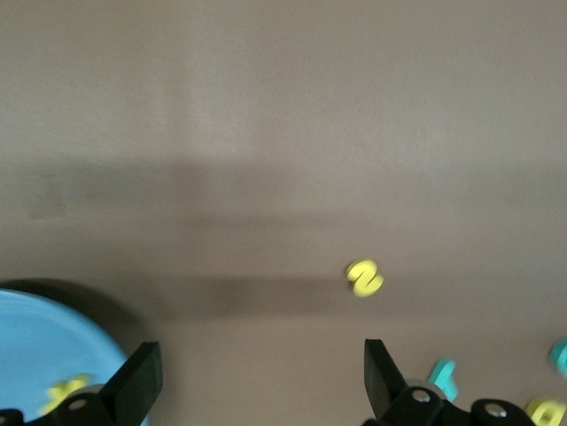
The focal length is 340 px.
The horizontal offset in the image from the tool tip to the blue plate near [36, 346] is 0.17 m to the left.
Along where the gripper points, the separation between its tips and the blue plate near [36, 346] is 0.08 m.
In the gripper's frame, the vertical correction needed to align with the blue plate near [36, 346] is 0.04 m down.
